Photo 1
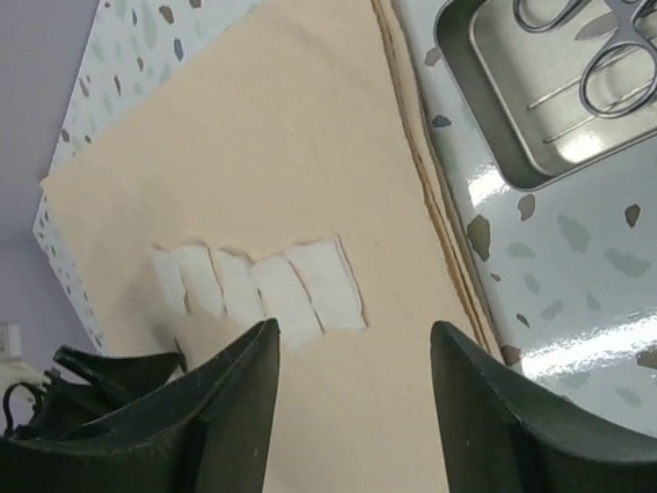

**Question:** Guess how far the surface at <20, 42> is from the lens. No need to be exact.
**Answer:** Judging by eye, the surface at <20, 42> is 0.47 metres from the camera.

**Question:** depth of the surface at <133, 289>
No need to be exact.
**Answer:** The distance between the lens and the surface at <133, 289> is 0.61 metres.

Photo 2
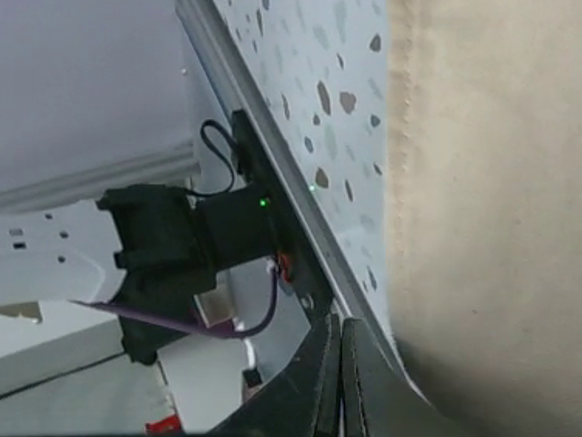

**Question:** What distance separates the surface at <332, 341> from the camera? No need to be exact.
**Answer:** The depth of the surface at <332, 341> is 0.12 metres.

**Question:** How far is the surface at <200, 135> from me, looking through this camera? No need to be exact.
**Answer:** In this image, the depth of the surface at <200, 135> is roughly 0.75 metres.

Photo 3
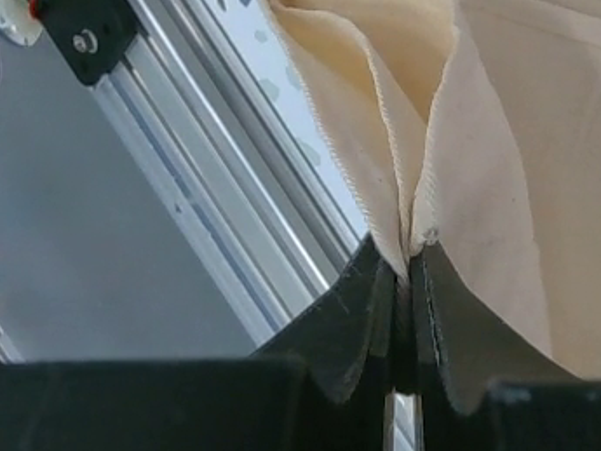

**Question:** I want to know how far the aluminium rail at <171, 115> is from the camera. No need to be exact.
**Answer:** The scene depth at the aluminium rail at <171, 115> is 0.38 metres.

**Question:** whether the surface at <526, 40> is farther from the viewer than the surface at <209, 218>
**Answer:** No

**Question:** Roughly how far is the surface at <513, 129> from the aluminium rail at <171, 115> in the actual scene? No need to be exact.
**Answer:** The real-world distance between the surface at <513, 129> and the aluminium rail at <171, 115> is approximately 0.21 metres.

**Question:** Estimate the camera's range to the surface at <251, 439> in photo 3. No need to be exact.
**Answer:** Relative to the camera, the surface at <251, 439> in photo 3 sits at a depth of 0.03 metres.

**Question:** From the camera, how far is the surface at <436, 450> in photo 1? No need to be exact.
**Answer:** From where the picture was taken, the surface at <436, 450> in photo 1 is about 0.35 metres away.

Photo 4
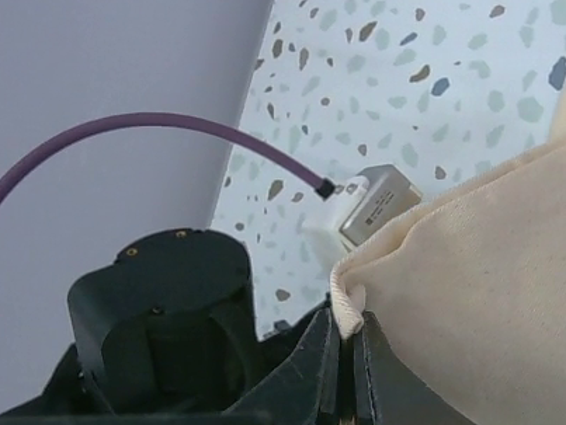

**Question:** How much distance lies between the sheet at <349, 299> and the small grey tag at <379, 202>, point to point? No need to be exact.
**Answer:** The distance of the sheet at <349, 299> from the small grey tag at <379, 202> is about 0.13 metres.

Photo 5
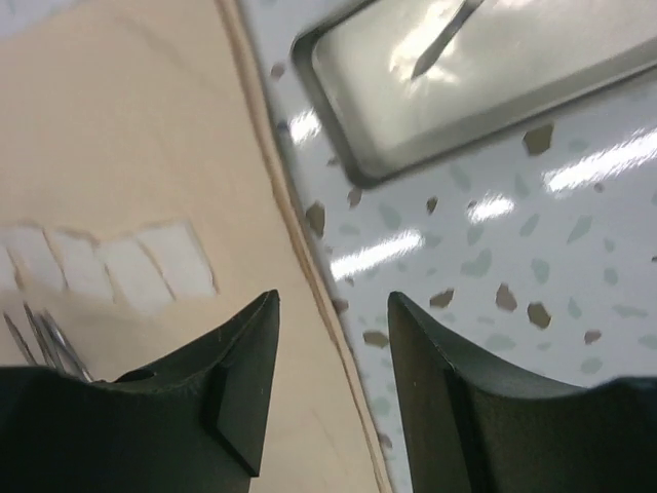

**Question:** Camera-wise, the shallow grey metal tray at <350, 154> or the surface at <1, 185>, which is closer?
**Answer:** Between the shallow grey metal tray at <350, 154> and the surface at <1, 185>, the one that comes first in depth is the shallow grey metal tray at <350, 154>.

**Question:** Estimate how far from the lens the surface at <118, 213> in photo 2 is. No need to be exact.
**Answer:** The camera sees the surface at <118, 213> in photo 2 at a depth of 0.47 metres.

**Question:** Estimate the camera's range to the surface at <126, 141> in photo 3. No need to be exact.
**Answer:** In camera coordinates, the surface at <126, 141> in photo 3 has a depth of 0.42 metres.

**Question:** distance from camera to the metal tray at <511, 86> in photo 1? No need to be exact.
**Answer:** The distance between the camera and the metal tray at <511, 86> in photo 1 comes out to 0.24 metres.

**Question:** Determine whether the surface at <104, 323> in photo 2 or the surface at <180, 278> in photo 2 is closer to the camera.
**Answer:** From the camera's viewpoint, the closer of the surface at <104, 323> in photo 2 and the surface at <180, 278> in photo 2 is the surface at <180, 278> in photo 2.

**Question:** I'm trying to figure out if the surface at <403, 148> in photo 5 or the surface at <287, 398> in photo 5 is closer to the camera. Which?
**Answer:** When the surface at <403, 148> in photo 5 and the surface at <287, 398> in photo 5 are compared by distance to the camera, the closer is the surface at <403, 148> in photo 5.

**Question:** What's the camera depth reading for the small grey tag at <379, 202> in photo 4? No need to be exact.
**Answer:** The small grey tag at <379, 202> in photo 4 sits 0.26 metres from the camera.

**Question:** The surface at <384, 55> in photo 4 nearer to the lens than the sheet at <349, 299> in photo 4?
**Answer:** No

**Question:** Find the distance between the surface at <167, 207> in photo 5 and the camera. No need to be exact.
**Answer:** Judging by eye, the surface at <167, 207> in photo 5 is 0.30 metres from the camera.

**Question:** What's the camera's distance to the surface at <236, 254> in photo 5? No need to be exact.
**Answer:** Seen from the camera, the surface at <236, 254> in photo 5 lies at a depth of 0.30 metres.

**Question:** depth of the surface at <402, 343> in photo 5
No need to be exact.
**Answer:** From where the picture was taken, the surface at <402, 343> in photo 5 is about 0.12 metres away.

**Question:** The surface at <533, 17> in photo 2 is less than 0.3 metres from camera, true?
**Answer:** Yes

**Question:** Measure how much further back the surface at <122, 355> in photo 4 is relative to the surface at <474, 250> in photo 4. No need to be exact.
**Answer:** The surface at <122, 355> in photo 4 is farther from the camera than the surface at <474, 250> in photo 4 by 0.04 metres.

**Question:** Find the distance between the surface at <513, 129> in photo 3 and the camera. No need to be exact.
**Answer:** The surface at <513, 129> in photo 3 appears at a camera distance of 0.23 metres.

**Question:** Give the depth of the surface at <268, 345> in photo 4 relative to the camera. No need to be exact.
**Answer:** The surface at <268, 345> in photo 4 lies at roughly 0.27 metres from the camera.

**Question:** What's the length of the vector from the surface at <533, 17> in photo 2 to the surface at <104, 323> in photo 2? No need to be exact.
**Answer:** The estimated distance from the surface at <104, 323> in photo 2 to the surface at <533, 17> in photo 2 is 2.34 metres.

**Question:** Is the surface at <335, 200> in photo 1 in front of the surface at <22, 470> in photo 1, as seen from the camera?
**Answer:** No

